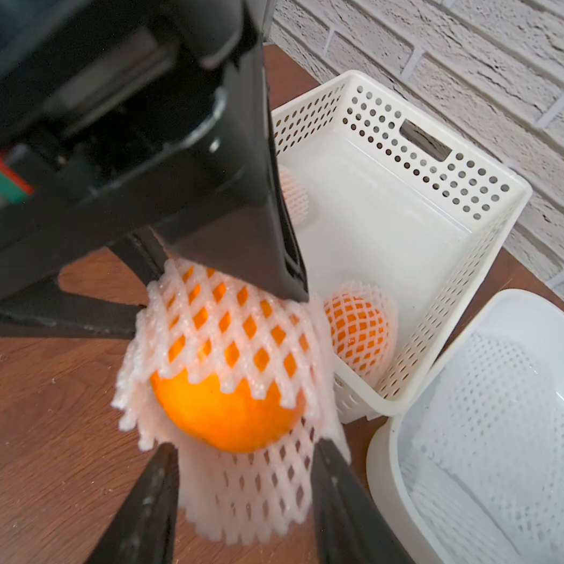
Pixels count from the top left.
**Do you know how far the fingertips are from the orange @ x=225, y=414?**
approximately 13 millimetres

